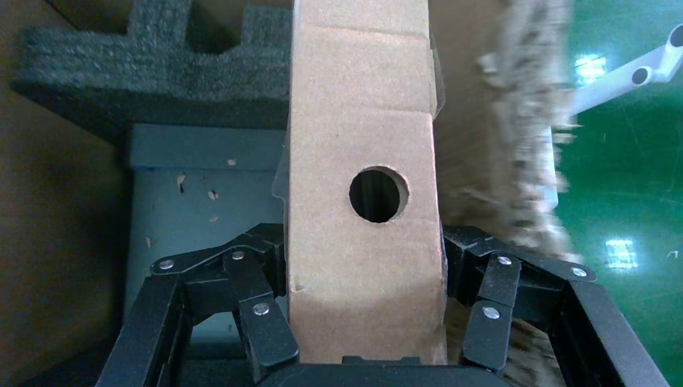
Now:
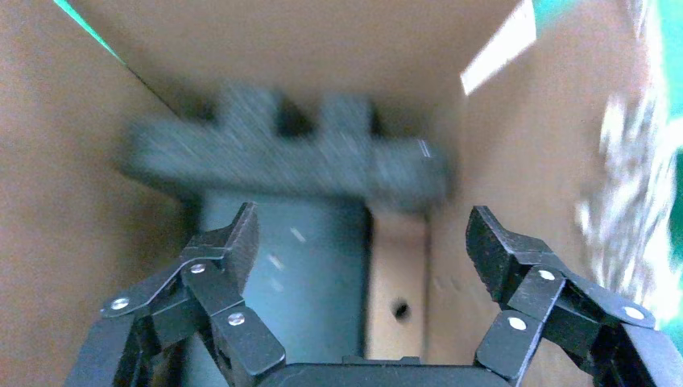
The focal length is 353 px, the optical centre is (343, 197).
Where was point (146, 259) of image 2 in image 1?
[66, 192]
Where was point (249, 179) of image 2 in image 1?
[164, 93]
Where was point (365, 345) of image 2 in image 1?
hidden
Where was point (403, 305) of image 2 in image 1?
hidden
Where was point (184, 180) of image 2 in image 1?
[95, 98]
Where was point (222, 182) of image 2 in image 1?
[138, 100]
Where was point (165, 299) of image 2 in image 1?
on the gripper
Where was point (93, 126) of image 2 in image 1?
out of view
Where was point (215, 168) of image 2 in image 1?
[125, 81]
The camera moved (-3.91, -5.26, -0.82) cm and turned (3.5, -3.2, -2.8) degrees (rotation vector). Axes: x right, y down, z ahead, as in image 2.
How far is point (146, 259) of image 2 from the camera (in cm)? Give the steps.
Same point in image 1: (66, 192)
Lens distortion: small
Corrected for the turn = (66, 192) rotated by (-3.5, 3.2, 2.8) degrees = (97, 201)
Disparity in y = 201 − 259 = -58 px
Pixels from centre = 201 − 197 = 4 px
Depth = (focal length × move down − pixels from centre × move ahead) / disparity = (353 × (-5.26) − 4 × (-0.82)) / (-58) = (-1856.78 − (-3.28)) / (-58) = -1853.5 / (-58) = 32.0 cm
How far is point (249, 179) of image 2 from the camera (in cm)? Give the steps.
Same point in image 1: (164, 93)
Lens distortion: small
Corrected for the turn = (164, 93) rotated by (-3.5, 3.2, 2.8) degrees = (195, 111)
Disparity in y = 111 − 179 = -68 px
Pixels from centre = 111 − 197 = -86 px
Depth = (focal length × move down − pixels from centre × move ahead) / disparity = (353 × (-5.26) − (-86) × (-0.82)) / (-68) = (-1856.78 − 70.52) / (-68) = -1927.3 / (-68) = 28.3 cm
